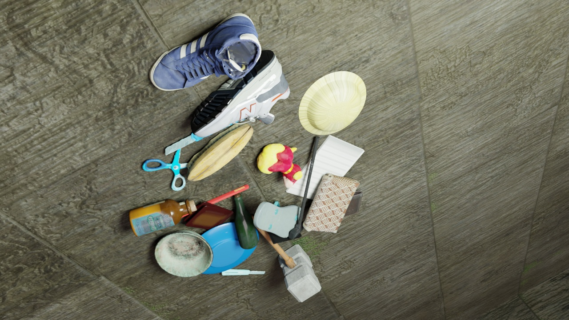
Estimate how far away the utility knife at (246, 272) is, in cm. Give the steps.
Edges: (221, 272), (265, 272)
True span across the line of sight ≈ 14.4 cm
Span in the image = 265 - 221 = 44 px
Focal length ≈ 410 px
Depth = focal length * true span / span in the image = 410 * 14.4 / 44 = 134.2 cm
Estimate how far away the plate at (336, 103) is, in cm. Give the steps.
Edges: (300, 102), (365, 102)
True span across the line of sight ≈ 16.1 cm
Span in the image = 365 - 300 = 65 px
Depth = focal length * true span / span in the image = 410 * 16.1 / 65 = 101.6 cm
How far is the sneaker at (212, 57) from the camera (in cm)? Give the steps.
Edges: (156, 88), (256, 30)
True span across the line of sight ≈ 21.9 cm
Span in the image = sqrt((256 - 156)^2 + (88 - 30)^2) = 116 px
Depth = focal length * true span / span in the image = 410 * 21.9 / 116 = 77.4 cm
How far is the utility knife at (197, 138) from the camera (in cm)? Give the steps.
Edges: (164, 154), (247, 121)
True span across the line of sight ≈ 20.3 cm
Span in the image = sqrt((247 - 164)^2 + (154 - 121)^2) = 89 px
Depth = focal length * true span / span in the image = 410 * 20.3 / 89 = 93.5 cm
